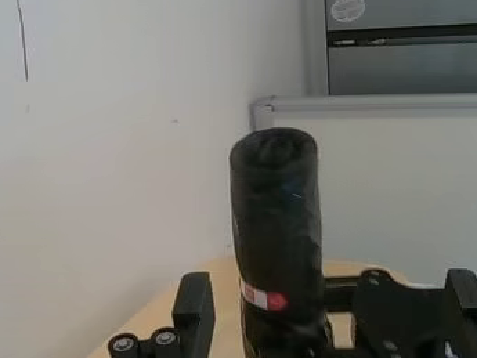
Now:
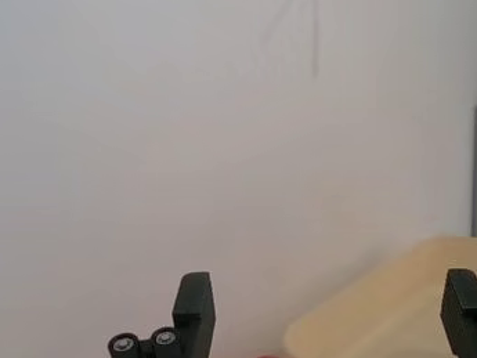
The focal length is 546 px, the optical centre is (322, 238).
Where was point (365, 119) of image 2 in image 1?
[118, 124]
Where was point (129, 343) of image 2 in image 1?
on the gripper
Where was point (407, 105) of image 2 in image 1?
[170, 105]
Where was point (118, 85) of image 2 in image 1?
out of view
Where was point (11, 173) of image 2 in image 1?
out of view
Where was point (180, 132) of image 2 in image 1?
out of view
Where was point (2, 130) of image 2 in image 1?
out of view
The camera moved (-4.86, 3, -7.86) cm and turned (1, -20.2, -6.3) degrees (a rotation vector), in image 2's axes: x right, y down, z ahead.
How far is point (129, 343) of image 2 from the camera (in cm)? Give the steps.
In image 1: it moves with the camera, so can't triangulate
Estimated depth ≈ 15.7 cm
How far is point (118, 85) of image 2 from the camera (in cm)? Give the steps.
In image 1: out of view, so can't triangulate
Estimated depth ≈ 42.6 cm
